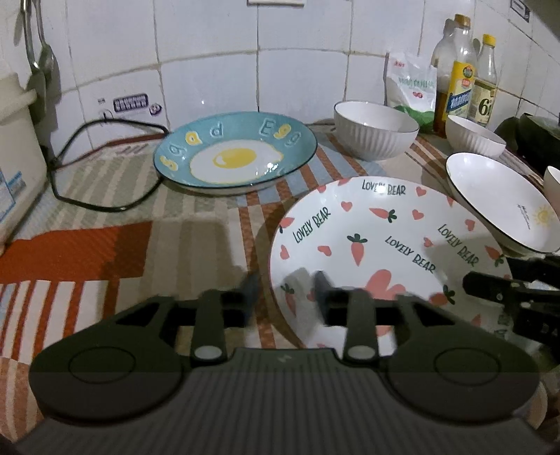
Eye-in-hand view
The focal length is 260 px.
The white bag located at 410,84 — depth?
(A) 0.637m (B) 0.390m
B
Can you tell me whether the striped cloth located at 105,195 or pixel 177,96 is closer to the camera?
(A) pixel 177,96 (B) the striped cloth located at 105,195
B
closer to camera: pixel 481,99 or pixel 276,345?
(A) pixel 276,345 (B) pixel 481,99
A
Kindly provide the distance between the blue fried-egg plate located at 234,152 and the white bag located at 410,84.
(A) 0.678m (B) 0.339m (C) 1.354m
B
